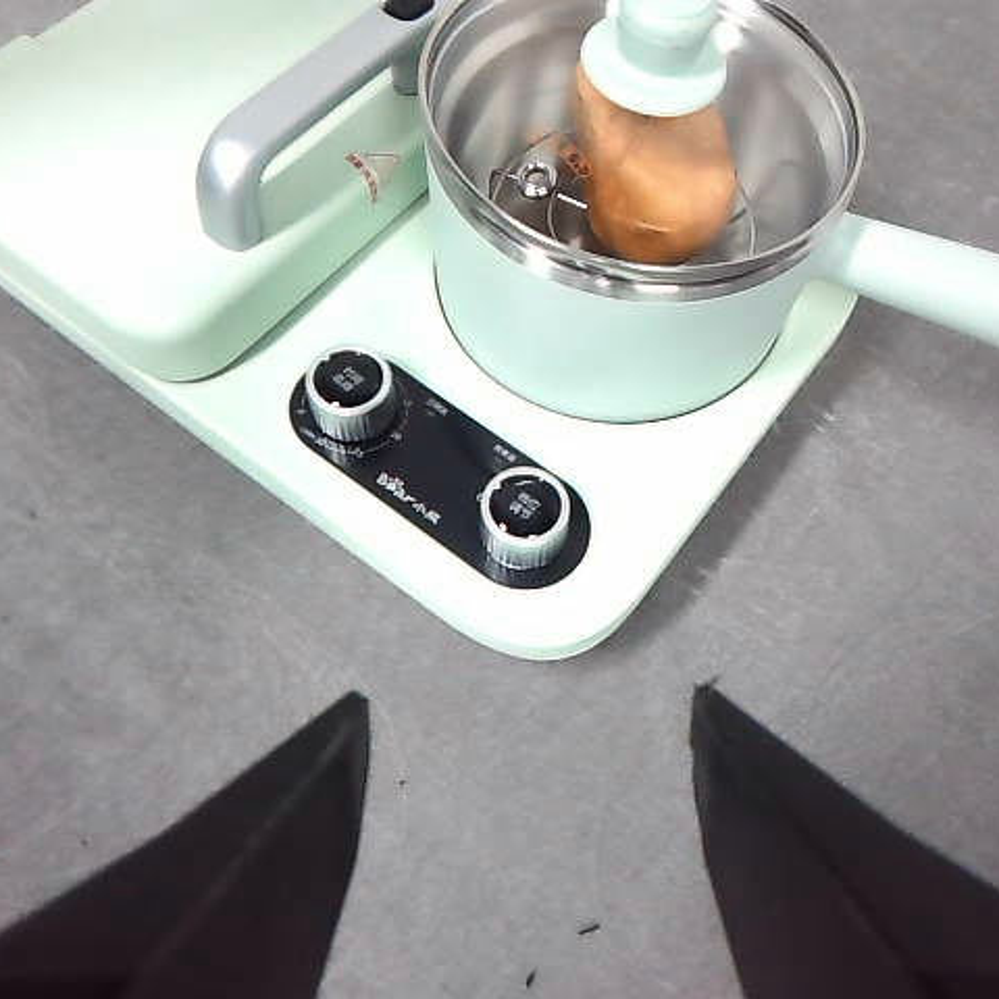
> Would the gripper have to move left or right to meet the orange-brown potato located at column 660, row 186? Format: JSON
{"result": "right"}
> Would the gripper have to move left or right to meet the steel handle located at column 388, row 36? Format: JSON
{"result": "left"}
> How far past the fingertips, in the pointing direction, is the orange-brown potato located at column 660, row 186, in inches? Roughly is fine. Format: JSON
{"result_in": 10}
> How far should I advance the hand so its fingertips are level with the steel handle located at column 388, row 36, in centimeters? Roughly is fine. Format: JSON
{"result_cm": 30}
